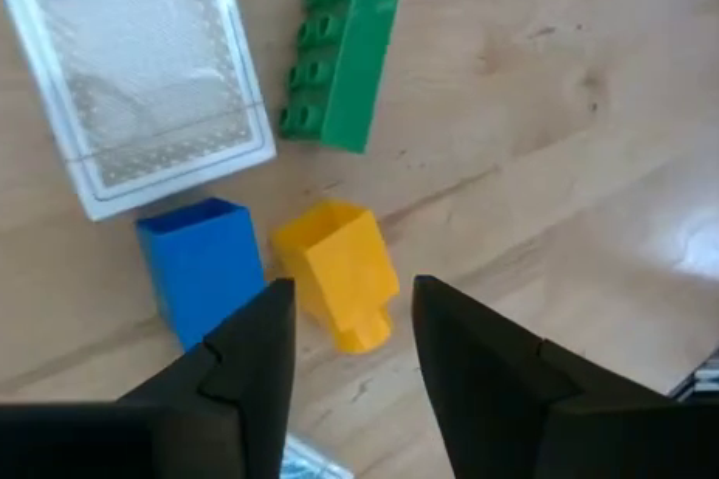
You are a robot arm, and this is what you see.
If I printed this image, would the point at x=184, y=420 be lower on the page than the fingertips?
Yes.
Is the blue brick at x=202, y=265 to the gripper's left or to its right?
Left, judging by the image.
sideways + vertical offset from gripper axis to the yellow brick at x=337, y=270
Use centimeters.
It's 0.1 cm right and 2.8 cm down in the gripper's frame.
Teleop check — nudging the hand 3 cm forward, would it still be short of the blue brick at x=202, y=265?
yes
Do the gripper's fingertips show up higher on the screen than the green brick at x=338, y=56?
No.
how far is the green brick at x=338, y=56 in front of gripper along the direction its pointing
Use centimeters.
Something like 8.1 cm.
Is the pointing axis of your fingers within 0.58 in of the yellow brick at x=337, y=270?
no
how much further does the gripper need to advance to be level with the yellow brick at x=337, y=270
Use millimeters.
I'd say 65 mm.
